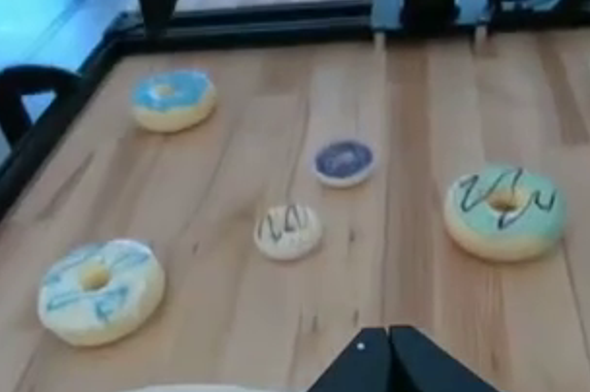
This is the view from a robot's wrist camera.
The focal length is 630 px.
[request] Give me the width of the tiny green-iced donut at (505, 210), please. Answer in centimeters. A rough figure will do.
[reply] 8 cm
[request] Could you work out the distance between the tiny green-iced donut at (505, 210) and the tiny blue donut at (171, 96)? Answer in centimeters. A rough figure will do.
[reply] 35 cm
[request] How wide should I open the fingers to get around the tiny blue donut at (171, 96)? Answer in centimeters. A rough figure will do.
[reply] 8 cm
